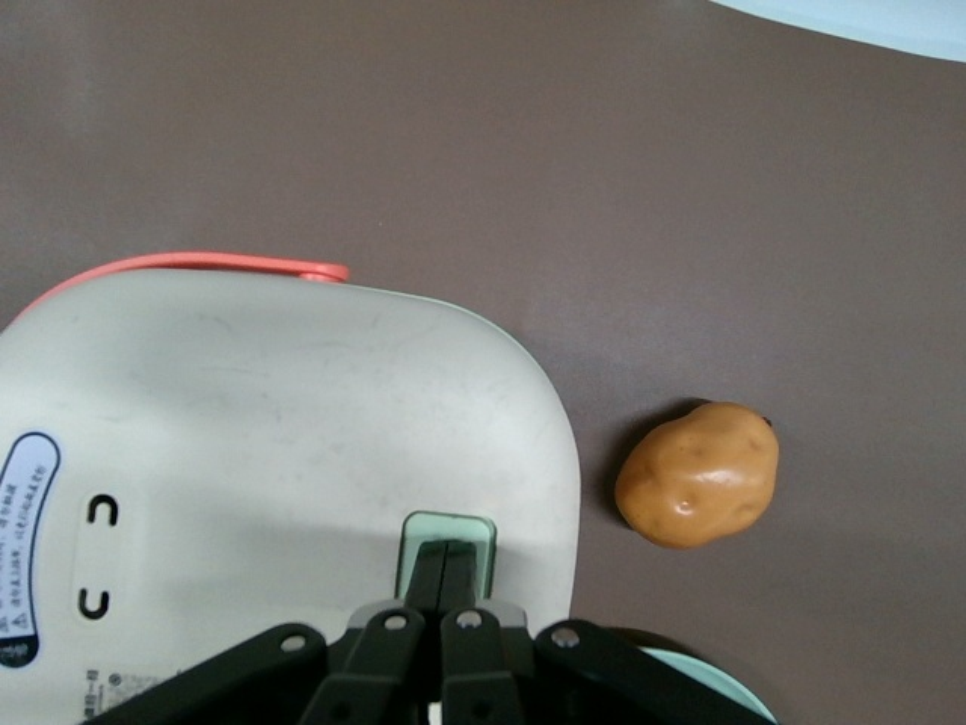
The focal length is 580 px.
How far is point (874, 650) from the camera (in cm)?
34.9
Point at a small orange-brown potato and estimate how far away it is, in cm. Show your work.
Location: (698, 475)
Edge pixels: (622, 517), (778, 439)
Size in the image = √((778 − 622)² + (517 − 439)²) = 174 px
Actual size ≈ 9.1 cm
Distance = focal length × actual size / size in the image = 580 × 9.1 / 174 = 30.3 cm
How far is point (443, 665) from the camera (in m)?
0.095
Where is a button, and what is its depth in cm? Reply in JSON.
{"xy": [449, 533], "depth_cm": 15.6}
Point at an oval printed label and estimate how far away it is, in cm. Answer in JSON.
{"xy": [21, 547], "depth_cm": 15.4}
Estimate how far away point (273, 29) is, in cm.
33.9
